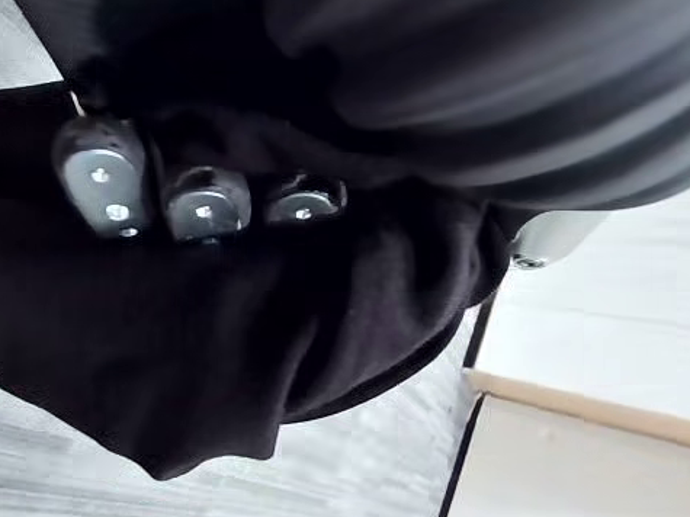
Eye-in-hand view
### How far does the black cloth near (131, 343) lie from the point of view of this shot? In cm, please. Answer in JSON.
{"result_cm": 8.2}

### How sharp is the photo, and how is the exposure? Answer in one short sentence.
The photo is soft and smeared, with very dark shadows and bright, washed-out pale areas.

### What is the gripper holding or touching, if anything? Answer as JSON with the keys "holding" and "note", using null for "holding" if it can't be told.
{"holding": null, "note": "The gripper can't be clearly made out against the dark material, so any contact is unclear."}

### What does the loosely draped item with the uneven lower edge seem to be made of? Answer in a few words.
Soft fabric

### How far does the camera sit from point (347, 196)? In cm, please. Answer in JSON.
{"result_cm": 8.4}

